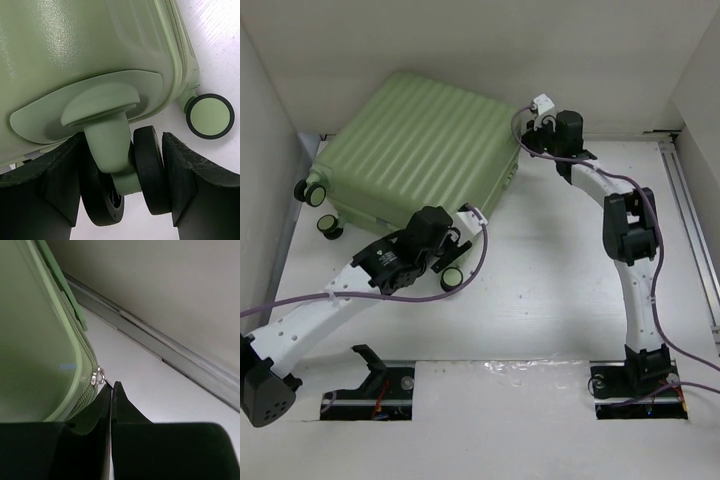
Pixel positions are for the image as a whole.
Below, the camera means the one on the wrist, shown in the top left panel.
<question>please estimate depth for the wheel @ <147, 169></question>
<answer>Depth: 11.7 centimeters.</answer>
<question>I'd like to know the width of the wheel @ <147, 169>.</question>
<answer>That'd be about 1.4 centimeters.</answer>
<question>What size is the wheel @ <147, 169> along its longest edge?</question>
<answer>My estimate is 5.2 centimeters.</answer>
